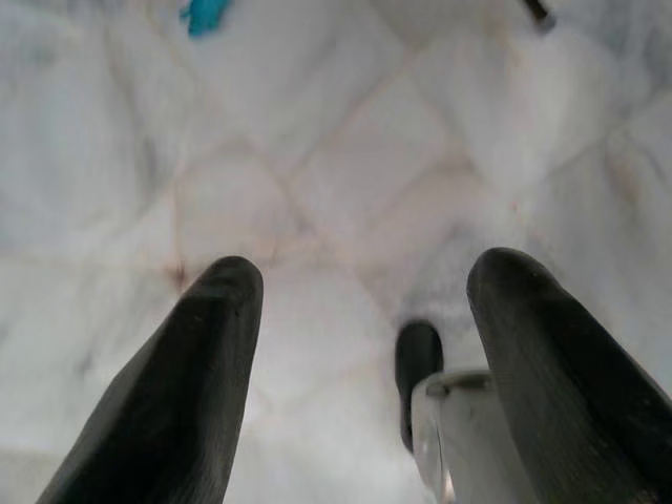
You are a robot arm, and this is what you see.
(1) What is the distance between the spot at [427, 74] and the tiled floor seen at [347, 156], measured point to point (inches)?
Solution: around 7.1 inches
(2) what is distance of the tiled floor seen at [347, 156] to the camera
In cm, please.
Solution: around 66.0 centimetres
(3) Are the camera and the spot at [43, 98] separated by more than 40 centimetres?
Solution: yes
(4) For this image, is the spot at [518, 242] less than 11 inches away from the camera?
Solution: no
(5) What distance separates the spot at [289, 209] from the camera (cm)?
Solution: around 66.4 centimetres
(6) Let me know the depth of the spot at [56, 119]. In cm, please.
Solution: around 73.0 centimetres
